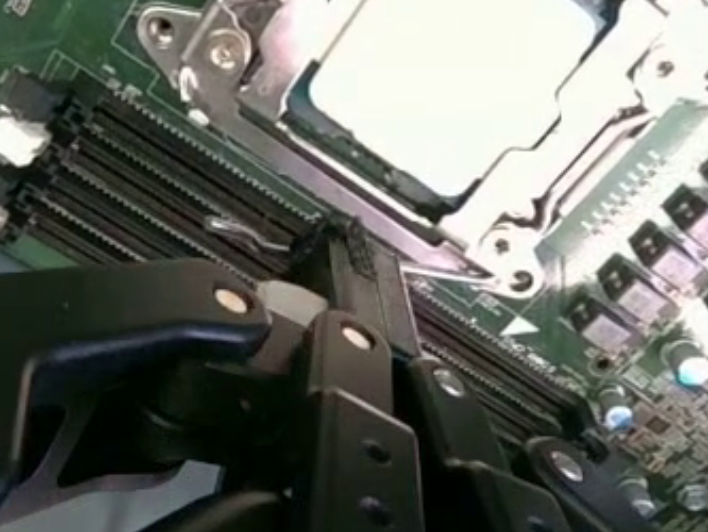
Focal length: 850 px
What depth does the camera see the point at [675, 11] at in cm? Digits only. 16.8
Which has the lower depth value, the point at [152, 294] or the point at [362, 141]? point at [152, 294]
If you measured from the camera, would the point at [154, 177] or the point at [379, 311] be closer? point at [379, 311]
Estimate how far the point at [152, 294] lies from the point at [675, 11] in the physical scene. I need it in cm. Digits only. 11.8
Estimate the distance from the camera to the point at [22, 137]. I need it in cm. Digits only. 15.7
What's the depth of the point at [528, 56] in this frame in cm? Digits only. 16.5
